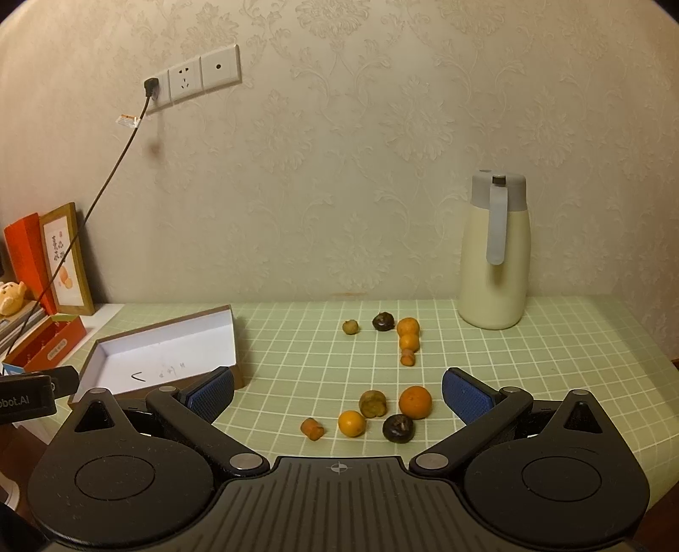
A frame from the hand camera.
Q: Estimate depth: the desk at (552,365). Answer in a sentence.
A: In this image, the depth of the desk at (552,365) is roughly 41.2cm.
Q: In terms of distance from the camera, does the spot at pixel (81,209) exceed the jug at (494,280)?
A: yes
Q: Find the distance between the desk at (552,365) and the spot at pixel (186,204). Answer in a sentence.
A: The 3D distance between the desk at (552,365) and the spot at pixel (186,204) comes to 78.7cm.
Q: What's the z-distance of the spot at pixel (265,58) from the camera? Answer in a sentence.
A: The spot at pixel (265,58) is at a depth of 48.1cm.
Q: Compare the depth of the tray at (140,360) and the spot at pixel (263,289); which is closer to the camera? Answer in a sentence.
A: In the comparison between the tray at (140,360) and the spot at pixel (263,289), the closer to the camera is the tray at (140,360).
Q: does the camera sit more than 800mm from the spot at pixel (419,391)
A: no
